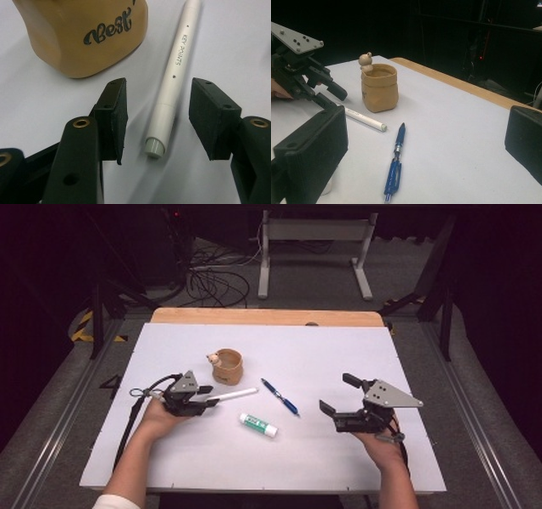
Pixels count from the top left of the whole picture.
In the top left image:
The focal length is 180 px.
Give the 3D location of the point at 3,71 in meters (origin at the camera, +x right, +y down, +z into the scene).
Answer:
(-0.106, -0.025, 0.152)

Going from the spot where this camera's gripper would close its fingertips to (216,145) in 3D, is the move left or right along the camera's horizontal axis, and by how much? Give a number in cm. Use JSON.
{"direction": "right", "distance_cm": 1.8}

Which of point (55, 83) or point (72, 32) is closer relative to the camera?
point (72, 32)

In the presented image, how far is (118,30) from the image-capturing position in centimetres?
11.3

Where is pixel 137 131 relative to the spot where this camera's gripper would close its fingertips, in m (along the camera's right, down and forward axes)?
(-0.015, 0.015, 0.000)

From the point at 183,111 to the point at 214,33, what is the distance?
0.075 meters

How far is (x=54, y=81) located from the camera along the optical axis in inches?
5.47

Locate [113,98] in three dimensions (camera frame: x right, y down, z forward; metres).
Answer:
(-0.009, -0.002, 0.082)

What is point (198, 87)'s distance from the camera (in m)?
0.088

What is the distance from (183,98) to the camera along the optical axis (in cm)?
11.8

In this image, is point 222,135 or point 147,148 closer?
point 222,135

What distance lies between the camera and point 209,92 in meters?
0.082

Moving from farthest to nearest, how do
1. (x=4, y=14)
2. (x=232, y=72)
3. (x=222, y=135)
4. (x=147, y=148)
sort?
(x=4, y=14) → (x=232, y=72) → (x=147, y=148) → (x=222, y=135)

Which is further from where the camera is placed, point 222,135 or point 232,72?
point 232,72

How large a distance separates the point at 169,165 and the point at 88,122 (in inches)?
2.05

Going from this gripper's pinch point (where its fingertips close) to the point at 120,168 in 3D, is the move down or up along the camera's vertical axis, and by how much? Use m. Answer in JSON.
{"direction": "down", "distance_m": 0.034}

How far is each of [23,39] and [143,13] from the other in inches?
4.45

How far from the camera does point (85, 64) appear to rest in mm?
119

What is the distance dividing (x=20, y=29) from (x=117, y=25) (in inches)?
4.67

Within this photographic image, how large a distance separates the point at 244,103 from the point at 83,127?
0.096 m

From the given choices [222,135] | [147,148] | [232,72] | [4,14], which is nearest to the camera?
[222,135]

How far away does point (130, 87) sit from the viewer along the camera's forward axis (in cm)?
12.8

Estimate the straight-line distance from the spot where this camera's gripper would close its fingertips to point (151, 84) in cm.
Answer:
2.2

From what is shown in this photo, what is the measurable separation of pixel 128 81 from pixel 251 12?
0.400 ft

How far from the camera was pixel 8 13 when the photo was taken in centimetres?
19.1

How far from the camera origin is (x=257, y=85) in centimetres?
11.5

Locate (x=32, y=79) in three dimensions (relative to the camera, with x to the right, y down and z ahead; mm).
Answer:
(-78, -17, 143)
